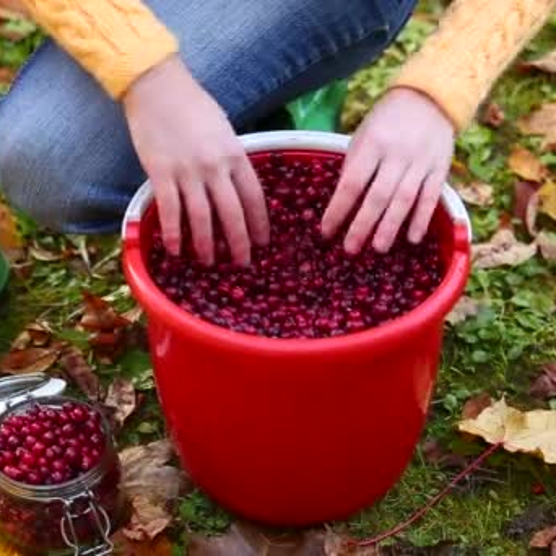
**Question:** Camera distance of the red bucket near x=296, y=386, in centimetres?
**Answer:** About 143.2cm from the camera.

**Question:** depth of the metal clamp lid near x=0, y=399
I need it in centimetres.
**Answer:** 162.7cm from the camera.

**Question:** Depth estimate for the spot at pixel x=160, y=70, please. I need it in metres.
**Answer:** 1.443m.

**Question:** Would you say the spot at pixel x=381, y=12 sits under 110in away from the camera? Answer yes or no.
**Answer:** Yes

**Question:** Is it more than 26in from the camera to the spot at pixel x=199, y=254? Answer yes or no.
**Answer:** Yes

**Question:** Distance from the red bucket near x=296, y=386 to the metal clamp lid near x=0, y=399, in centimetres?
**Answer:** Straight line: 31.0cm.

